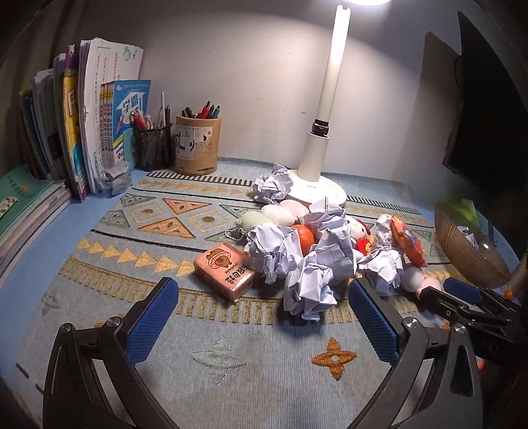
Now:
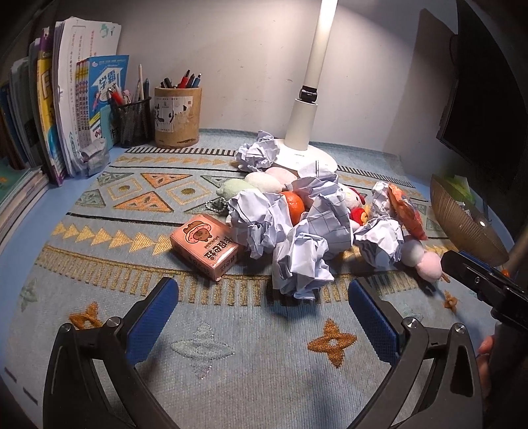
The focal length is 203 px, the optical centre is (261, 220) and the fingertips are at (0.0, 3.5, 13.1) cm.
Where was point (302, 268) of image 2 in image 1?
[310, 293]
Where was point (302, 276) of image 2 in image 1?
[309, 300]
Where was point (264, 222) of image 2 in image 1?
[278, 253]
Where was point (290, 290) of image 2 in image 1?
[299, 312]
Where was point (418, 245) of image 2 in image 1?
[418, 272]
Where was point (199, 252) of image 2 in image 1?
[220, 277]
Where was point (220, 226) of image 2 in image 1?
[239, 255]
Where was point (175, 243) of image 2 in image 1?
[198, 267]
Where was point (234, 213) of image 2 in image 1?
[253, 244]
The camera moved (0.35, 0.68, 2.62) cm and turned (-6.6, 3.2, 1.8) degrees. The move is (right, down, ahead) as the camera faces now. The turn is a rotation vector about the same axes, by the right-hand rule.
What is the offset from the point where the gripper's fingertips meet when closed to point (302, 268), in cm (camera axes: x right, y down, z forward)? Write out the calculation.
Match in image 1: (310, 293)
Lens distortion: small
With the camera's turn undone = (310, 293) rotated by (6.6, -3.2, -1.8) degrees = (299, 266)
Disparity in x = 299 - 302 = -3 px, too small to triangulate
Depth ≈ 13.6 cm
Right of the camera ≈ 2.9 cm
Down from the camera ≈ 3.3 cm
Offset = (right, down, depth) - fingertips = (2.9, 3.3, 13.6) - (0.0, 3.5, 13.1) = (2.9, -0.2, 0.5) cm
Would closing now pinch that exact spot? maybe
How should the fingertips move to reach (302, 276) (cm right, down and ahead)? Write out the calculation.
Match in image 1: (309, 300)
Lens distortion: small
With the camera's turn undone = (309, 300) rotated by (6.6, -3.2, -1.8) degrees = (298, 272)
Disparity in x = 298 - 302 = -4 px, too small to triangulate
Depth ≈ 13.6 cm
Right of the camera ≈ 2.8 cm
Down from the camera ≈ 3.9 cm
Offset = (right, down, depth) - fingertips = (2.8, 3.9, 13.6) - (0.0, 3.5, 13.1) = (2.8, 0.4, 0.5) cm
Would closing now pinch that exact spot? maybe
